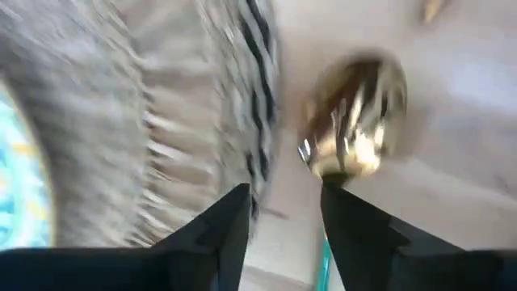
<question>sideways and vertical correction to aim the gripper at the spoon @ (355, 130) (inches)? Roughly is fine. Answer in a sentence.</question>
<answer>Translate 1 inch to the right and 1 inch up.</answer>
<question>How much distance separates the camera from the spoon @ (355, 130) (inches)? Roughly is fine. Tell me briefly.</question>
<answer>Maybe 4 inches.</answer>
